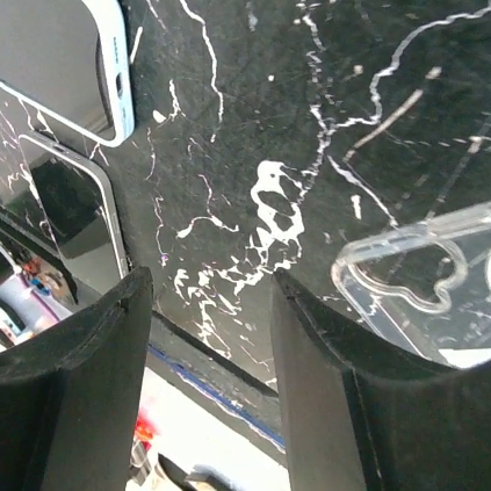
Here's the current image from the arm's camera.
sideways offset the phone near (36,27) vs gripper
Report lengths in cm.
About 7.1 cm left, I think.
20 cm forward along the gripper axis — would that still leave it short of the phone near (36,27)? Reply YES or NO.
NO
